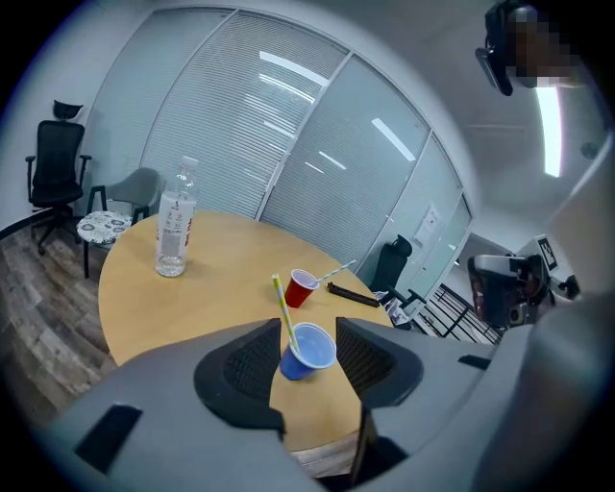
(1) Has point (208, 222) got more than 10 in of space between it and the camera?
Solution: yes
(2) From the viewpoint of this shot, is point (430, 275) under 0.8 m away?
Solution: no
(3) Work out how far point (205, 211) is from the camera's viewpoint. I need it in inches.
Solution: Approximately 25.0 in.
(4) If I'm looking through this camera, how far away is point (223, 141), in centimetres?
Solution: Around 79.0 cm.
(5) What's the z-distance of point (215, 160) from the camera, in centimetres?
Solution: It's 83.0 cm away.
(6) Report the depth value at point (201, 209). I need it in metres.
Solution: The camera is 0.935 m from point (201, 209).
